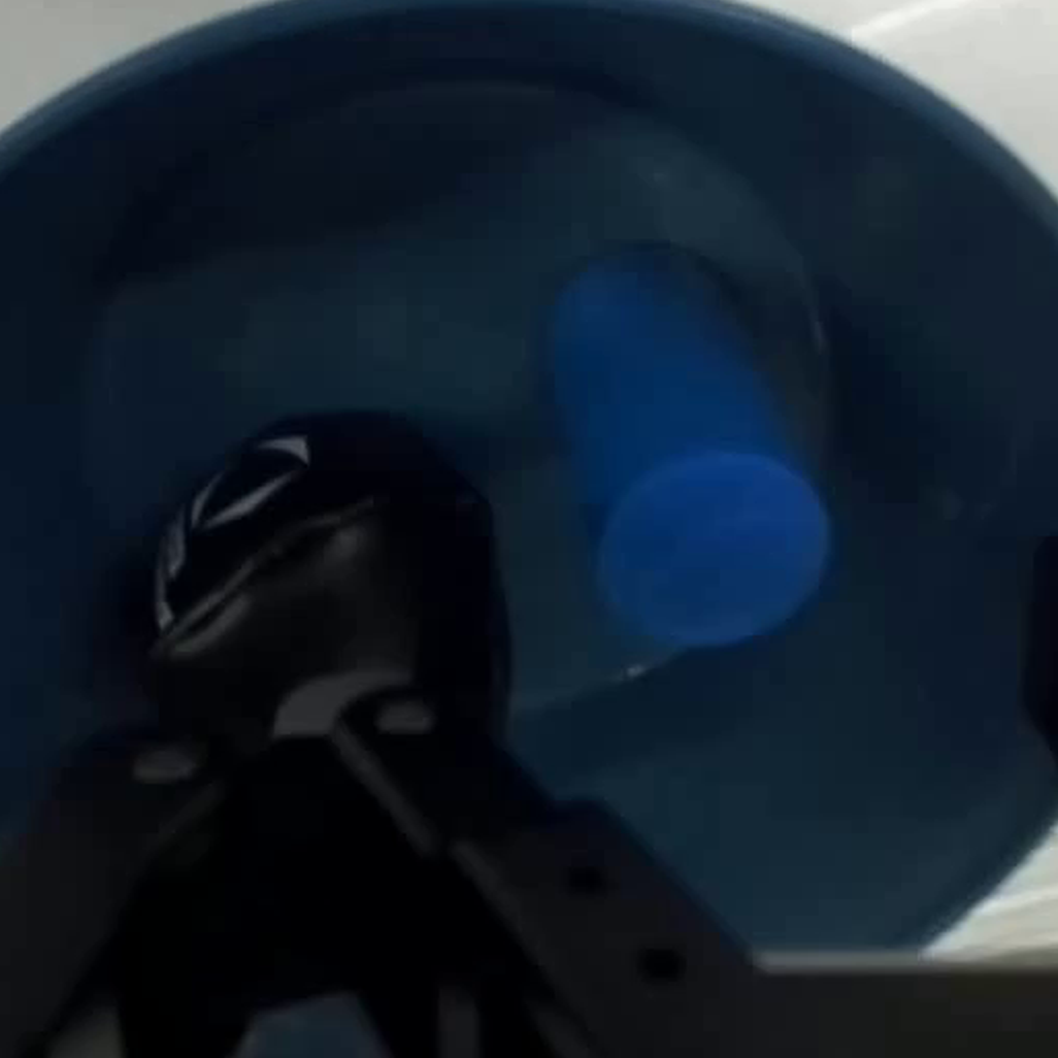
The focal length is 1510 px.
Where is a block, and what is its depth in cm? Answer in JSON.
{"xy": [706, 504], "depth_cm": 18.9}
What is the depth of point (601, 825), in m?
0.102
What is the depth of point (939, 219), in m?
0.197
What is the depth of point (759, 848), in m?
0.250
